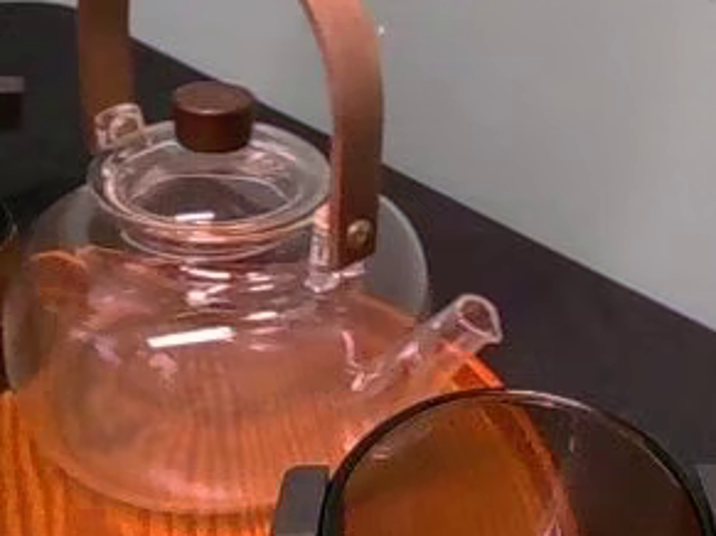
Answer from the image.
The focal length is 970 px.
Operator: If I'm looking through this camera, how far away is pixel x=500, y=234?
Robot: 51.4 centimetres.
Operator: If I'm looking through this camera, how far away is pixel x=623, y=352?
Robot: 41.5 centimetres.
Operator: If I'm looking through this camera, how far away is pixel x=232, y=195?
Robot: 31.4 centimetres.
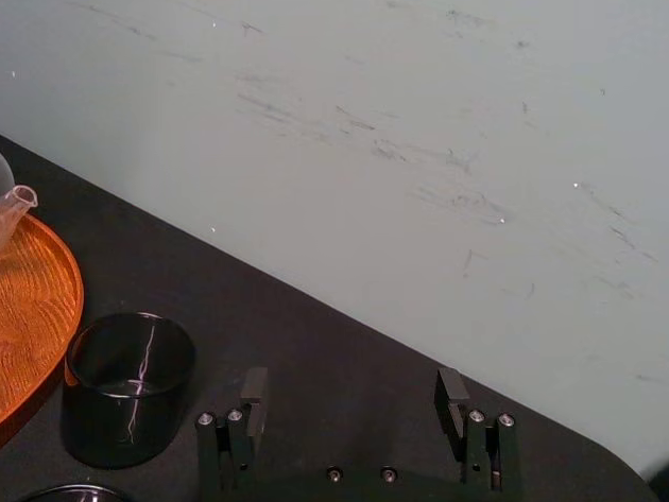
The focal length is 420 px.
Operator: If I'm looking through this camera, how far away is pixel x=356, y=177?
Robot: 39.8 centimetres.
Operator: If I'm looking through this camera, how far away is pixel x=338, y=124?
Robot: 38.7 centimetres.
Operator: If I'm looking through this camera, how far away is pixel x=40, y=350?
Robot: 27.4 centimetres.
